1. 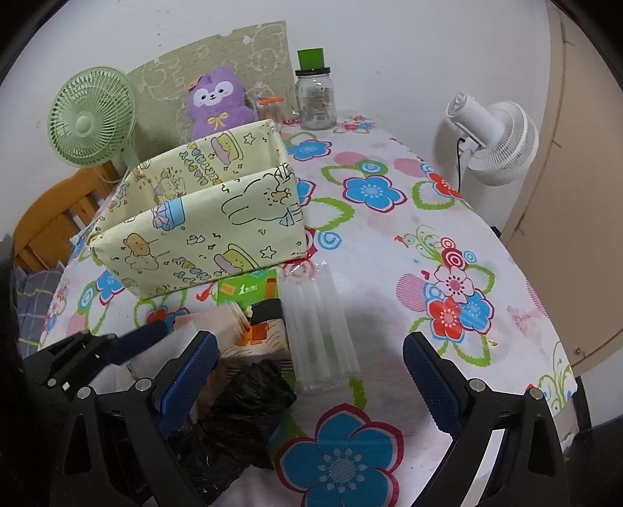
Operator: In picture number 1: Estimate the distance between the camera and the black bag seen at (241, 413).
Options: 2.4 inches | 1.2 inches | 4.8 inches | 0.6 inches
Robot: 4.8 inches
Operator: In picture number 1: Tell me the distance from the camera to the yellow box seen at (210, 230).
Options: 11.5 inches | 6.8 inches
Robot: 6.8 inches
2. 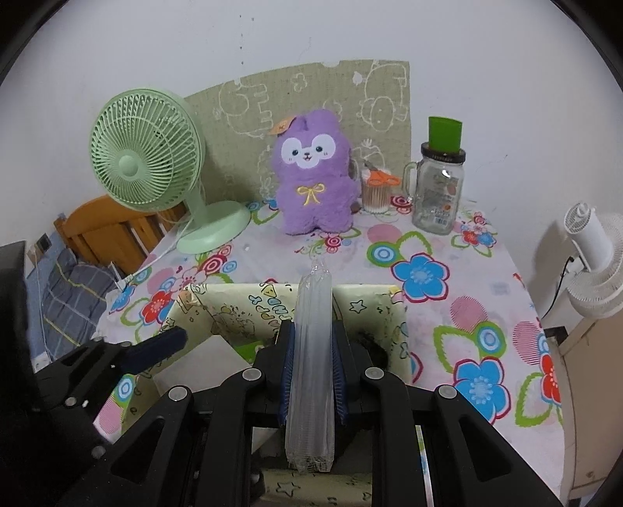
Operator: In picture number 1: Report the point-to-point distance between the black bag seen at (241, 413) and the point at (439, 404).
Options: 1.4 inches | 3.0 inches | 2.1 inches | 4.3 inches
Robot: 4.3 inches
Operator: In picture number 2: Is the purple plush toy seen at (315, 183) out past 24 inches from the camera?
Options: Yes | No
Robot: No
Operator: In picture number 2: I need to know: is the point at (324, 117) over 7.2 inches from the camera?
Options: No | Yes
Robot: Yes
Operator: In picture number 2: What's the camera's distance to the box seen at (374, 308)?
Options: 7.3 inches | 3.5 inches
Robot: 7.3 inches
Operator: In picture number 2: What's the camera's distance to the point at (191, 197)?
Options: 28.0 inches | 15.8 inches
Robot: 15.8 inches
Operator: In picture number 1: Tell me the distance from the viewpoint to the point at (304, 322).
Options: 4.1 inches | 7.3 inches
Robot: 7.3 inches
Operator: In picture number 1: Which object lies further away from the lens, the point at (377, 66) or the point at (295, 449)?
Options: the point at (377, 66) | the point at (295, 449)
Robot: the point at (377, 66)
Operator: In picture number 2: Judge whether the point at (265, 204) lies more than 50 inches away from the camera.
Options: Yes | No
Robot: No
